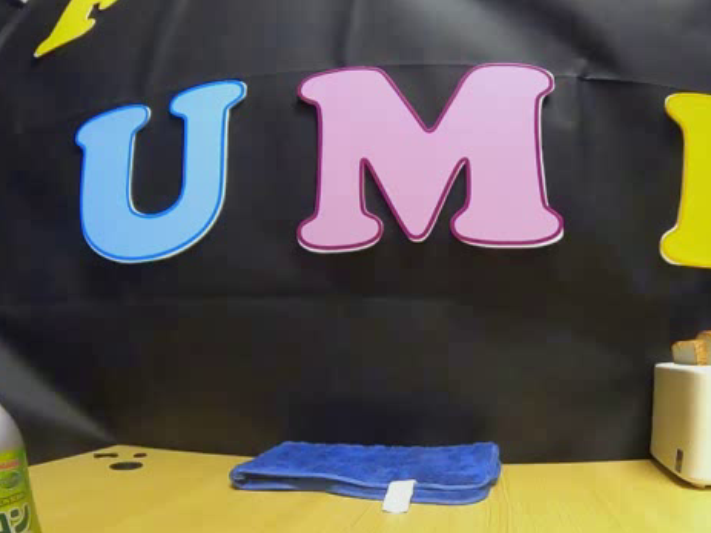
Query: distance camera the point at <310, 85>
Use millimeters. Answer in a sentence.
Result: The point at <310, 85> appears at a camera distance of 713 millimeters.
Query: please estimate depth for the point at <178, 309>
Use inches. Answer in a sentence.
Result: In camera coordinates, the point at <178, 309> has a depth of 29.2 inches.
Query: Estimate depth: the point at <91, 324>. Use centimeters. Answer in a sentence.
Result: Along the camera's viewing axis, the point at <91, 324> is 75.9 centimeters out.
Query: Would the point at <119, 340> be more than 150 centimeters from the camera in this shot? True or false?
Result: false
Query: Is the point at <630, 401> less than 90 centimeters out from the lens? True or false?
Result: true
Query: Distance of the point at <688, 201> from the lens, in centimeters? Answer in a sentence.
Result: From where the picture was taken, the point at <688, 201> is about 59.4 centimeters away.
